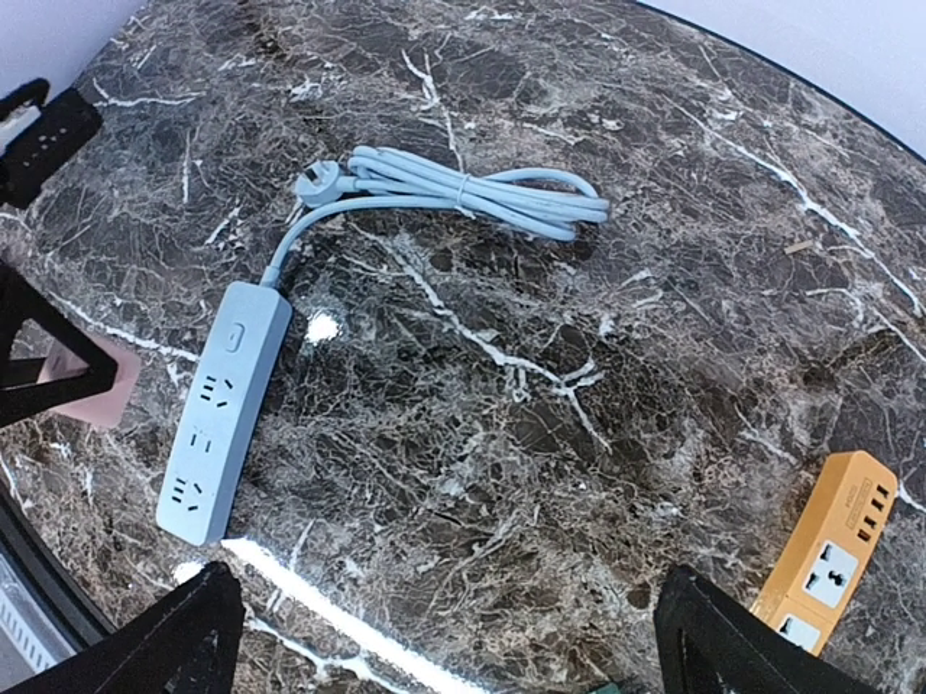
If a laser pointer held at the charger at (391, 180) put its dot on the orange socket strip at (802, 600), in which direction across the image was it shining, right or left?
right
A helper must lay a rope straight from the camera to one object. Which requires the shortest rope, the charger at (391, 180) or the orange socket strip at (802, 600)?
the orange socket strip
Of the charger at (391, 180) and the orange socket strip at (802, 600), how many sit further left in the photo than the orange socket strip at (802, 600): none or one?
one
